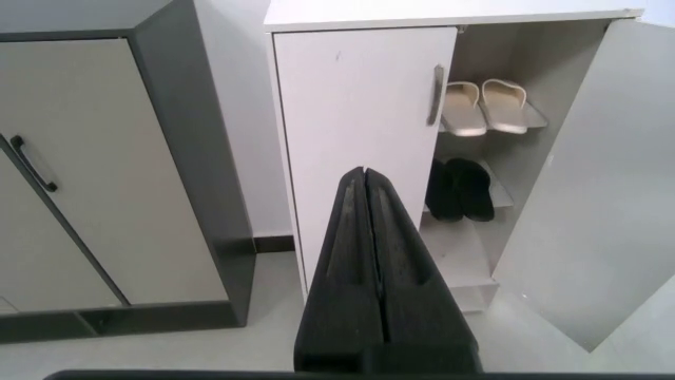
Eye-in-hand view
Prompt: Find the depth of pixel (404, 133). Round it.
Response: Looks like 0.53 m.

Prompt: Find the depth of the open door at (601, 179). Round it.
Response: Looks like 0.54 m.

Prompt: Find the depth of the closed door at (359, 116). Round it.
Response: Looks like 0.51 m.

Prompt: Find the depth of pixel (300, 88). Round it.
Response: Looks like 0.48 m.

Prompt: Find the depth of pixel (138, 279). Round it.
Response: Looks like 0.72 m.

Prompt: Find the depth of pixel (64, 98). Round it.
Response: Looks like 0.47 m.

